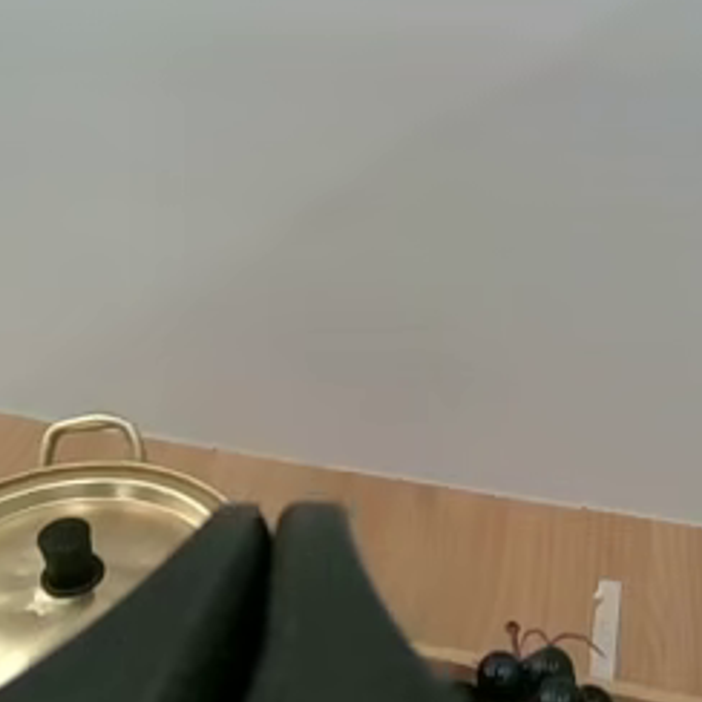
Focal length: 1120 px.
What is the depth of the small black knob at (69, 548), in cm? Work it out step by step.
True size ≈ 3.2 cm
Edge pixels: (67, 518), (73, 593)
Apparent size = √((73 − 67)² + (593 − 518)²) = 75 px
Depth = focal length × true size / apparent size = 1120 × 3.2 / 75 = 47.8 cm
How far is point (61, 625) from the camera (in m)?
0.464
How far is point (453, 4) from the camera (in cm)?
53.0
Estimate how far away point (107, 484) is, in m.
0.554
